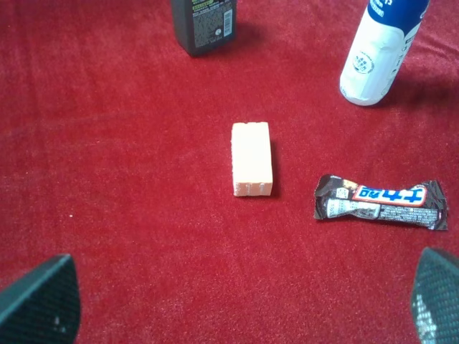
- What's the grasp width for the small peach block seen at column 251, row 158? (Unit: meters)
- 0.035 m
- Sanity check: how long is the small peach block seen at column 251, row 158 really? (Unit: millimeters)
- 70 mm
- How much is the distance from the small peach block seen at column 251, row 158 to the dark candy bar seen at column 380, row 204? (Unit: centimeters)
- 11.7 cm
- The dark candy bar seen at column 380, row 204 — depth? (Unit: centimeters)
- 37.5 cm
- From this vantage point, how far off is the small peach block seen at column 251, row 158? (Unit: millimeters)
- 391 mm
